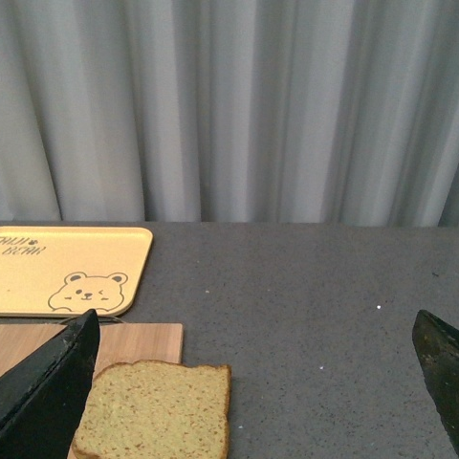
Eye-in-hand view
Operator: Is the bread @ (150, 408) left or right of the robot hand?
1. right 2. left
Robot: 2
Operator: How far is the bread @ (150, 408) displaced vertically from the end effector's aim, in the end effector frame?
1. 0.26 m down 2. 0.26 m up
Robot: 1
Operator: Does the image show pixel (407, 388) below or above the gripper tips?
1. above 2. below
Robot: 2
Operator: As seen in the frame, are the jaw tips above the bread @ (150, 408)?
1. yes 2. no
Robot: 1
